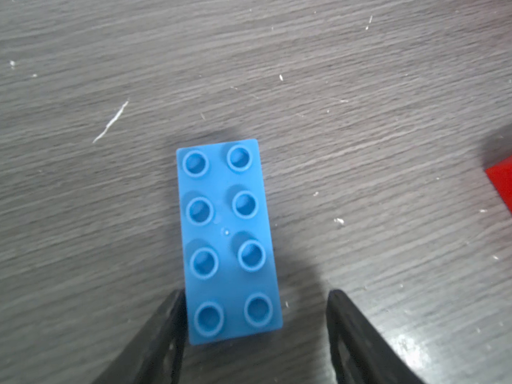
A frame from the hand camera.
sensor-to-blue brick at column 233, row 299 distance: 3.1 in
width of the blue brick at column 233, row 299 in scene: 1.2 in
